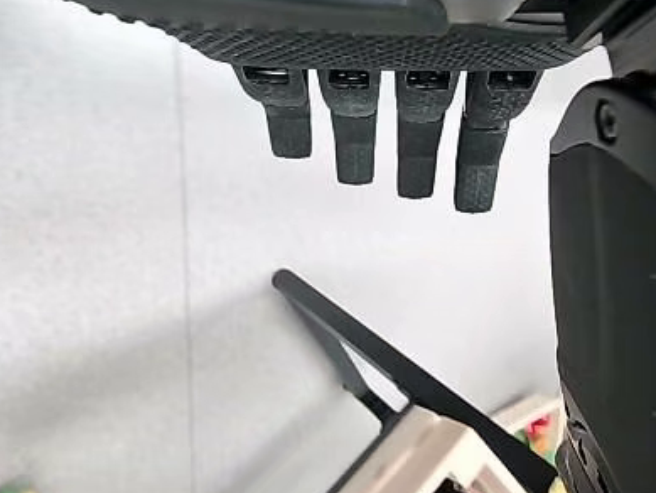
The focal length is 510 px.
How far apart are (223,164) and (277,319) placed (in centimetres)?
23.7

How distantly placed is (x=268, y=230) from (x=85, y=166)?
22.5cm

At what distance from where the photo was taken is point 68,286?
22.36 inches

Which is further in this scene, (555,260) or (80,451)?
(80,451)

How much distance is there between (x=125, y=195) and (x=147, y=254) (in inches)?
2.84

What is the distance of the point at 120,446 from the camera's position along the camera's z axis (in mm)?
659

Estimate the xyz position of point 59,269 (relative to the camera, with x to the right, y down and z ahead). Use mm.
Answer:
(-273, 22, 558)

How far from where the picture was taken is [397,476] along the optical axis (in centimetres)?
42.2

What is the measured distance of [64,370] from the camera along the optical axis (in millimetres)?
593

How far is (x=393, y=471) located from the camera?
1.422 ft

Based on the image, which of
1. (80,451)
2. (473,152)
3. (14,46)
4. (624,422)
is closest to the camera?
(624,422)

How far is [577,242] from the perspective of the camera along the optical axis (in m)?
0.073

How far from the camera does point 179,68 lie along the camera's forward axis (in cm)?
55.1

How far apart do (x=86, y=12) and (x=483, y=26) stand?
0.525 metres

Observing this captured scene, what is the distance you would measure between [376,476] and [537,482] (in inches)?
5.18

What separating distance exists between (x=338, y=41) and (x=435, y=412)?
0.471 m

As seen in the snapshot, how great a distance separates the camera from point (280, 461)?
2.729 feet

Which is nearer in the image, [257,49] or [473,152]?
[257,49]

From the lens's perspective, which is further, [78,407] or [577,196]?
[78,407]

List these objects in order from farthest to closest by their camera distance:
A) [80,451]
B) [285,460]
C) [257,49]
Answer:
[285,460]
[80,451]
[257,49]

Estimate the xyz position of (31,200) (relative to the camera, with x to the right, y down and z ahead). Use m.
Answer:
(-0.285, -0.047, 0.525)

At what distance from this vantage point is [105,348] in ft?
2.000

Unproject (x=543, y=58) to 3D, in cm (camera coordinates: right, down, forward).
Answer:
(3.9, -3.4, 8.7)
